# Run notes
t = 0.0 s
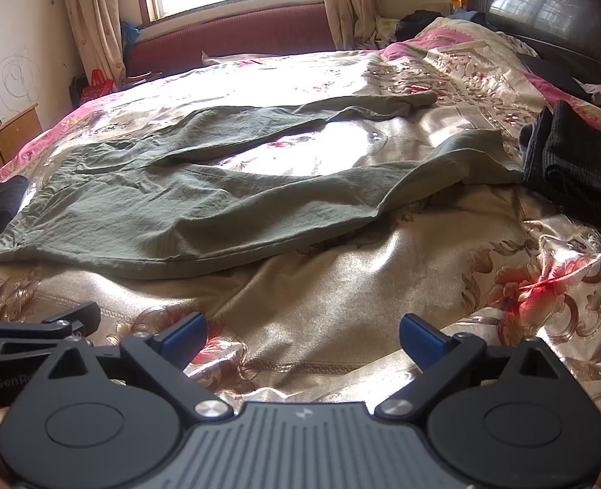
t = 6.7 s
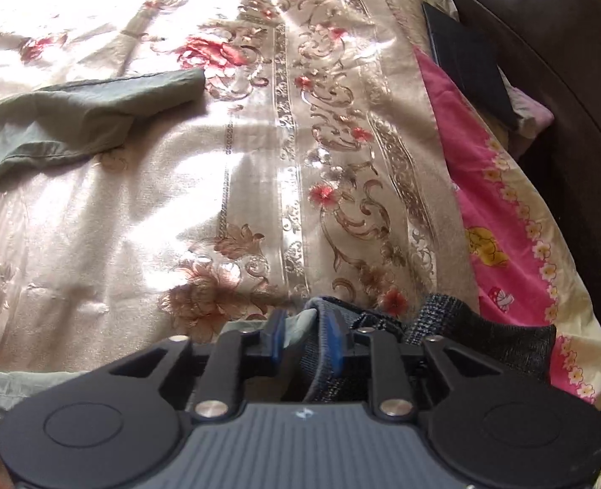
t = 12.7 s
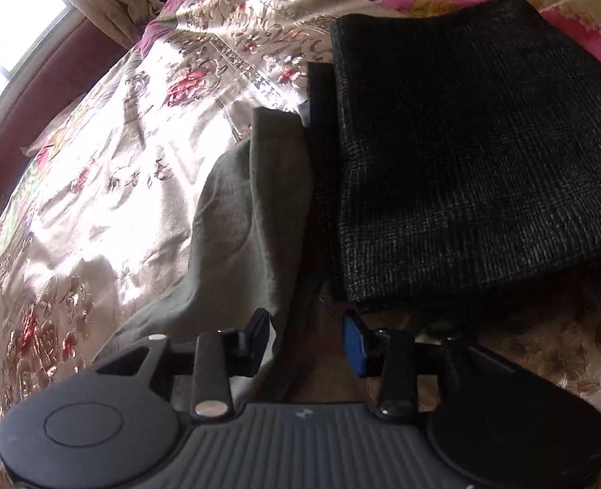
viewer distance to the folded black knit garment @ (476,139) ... 14.3 cm
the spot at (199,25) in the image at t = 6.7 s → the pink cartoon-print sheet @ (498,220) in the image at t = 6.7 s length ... 45.1 cm
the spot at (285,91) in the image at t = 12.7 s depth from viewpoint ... 28.6 cm
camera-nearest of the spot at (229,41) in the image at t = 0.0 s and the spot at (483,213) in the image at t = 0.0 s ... the spot at (483,213) in the image at t = 0.0 s
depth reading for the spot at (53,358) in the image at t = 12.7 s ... 30.4 cm
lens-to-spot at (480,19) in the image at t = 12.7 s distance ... 15.5 cm
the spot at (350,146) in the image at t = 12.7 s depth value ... 15.2 cm
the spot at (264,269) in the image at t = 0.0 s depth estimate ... 24.5 cm
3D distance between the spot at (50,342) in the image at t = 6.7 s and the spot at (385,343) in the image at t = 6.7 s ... 20.8 cm
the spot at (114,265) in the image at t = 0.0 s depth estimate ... 24.3 cm
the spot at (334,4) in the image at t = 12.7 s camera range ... 30.9 cm
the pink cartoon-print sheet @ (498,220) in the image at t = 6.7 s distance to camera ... 28.7 cm
